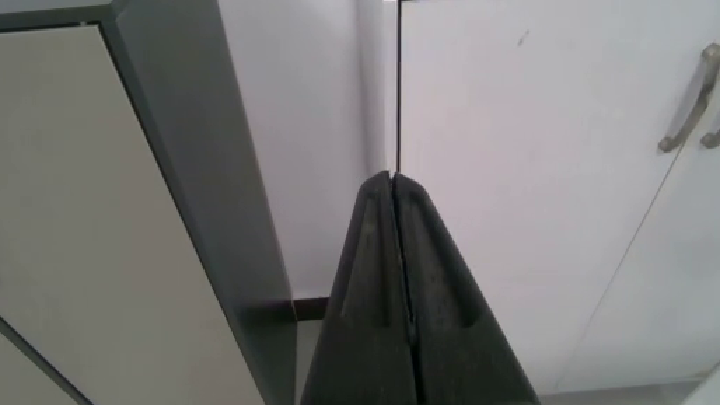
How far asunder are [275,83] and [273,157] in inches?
3.70

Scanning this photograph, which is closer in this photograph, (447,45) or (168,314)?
(447,45)

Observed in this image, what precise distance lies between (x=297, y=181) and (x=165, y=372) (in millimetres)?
249

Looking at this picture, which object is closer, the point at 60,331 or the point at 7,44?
the point at 7,44

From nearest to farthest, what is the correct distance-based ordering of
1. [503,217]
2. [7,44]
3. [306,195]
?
1. [7,44]
2. [503,217]
3. [306,195]

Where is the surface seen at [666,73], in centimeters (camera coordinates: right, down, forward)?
(16.9, -7.1, 25.3)

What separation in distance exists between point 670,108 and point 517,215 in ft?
0.359

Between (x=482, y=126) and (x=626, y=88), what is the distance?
0.268 feet

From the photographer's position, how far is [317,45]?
17.38 inches

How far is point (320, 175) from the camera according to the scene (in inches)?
21.65

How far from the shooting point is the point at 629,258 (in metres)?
0.365

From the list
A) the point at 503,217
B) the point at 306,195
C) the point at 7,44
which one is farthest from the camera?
the point at 306,195

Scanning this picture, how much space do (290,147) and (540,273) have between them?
0.295 metres

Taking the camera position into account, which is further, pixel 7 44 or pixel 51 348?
pixel 51 348

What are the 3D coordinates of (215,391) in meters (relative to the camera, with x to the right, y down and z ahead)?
(-0.152, 0.199, 0.476)

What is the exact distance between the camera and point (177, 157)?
0.288 metres

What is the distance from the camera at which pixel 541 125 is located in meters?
0.271

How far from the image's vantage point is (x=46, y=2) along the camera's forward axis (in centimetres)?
22.2

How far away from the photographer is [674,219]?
1.105ft

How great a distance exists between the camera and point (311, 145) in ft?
1.702

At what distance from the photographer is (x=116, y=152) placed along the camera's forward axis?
26.9 cm

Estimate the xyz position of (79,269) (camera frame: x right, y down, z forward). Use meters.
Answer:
(-0.208, 0.050, 0.335)

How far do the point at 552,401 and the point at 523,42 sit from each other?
1.653ft
